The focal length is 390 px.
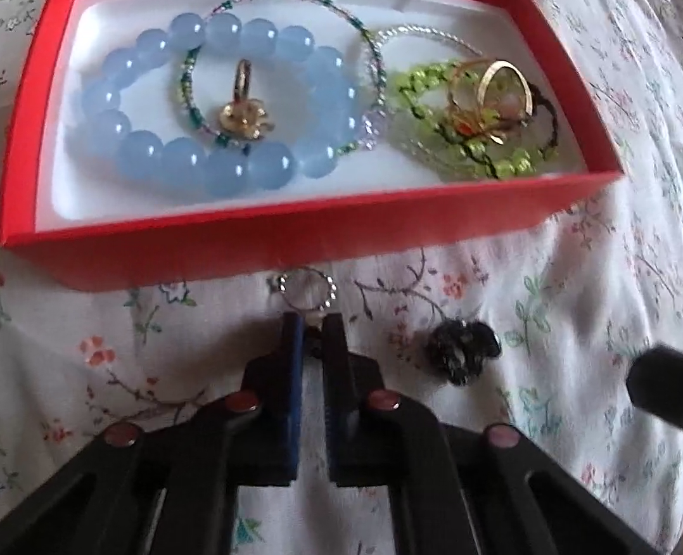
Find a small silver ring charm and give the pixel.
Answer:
(303, 287)

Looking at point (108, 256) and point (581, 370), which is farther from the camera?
point (581, 370)

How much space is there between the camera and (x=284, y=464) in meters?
0.070

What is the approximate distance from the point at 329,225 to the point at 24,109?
79 millimetres

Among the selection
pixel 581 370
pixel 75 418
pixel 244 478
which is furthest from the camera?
pixel 581 370

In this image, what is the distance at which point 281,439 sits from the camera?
0.244ft

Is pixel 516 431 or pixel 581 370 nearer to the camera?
pixel 516 431

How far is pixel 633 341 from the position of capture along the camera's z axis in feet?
0.537

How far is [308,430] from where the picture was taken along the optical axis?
12.3 centimetres

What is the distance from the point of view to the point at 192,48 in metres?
0.093

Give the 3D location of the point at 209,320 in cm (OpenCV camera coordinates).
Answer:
(-4.1, 1.4, 11.8)

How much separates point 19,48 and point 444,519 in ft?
0.704

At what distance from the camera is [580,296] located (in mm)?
157

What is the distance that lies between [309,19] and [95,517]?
140 mm

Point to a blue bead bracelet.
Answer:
[135,145]

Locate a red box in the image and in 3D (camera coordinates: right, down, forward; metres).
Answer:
(262,244), at (-0.019, -0.008, 0.093)

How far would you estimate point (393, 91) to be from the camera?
0.107m

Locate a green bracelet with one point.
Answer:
(485,162)

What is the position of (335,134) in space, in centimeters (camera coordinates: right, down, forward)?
(-0.1, -3.7, 9.6)

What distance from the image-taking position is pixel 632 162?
0.191 meters

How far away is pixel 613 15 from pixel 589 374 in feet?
1.066
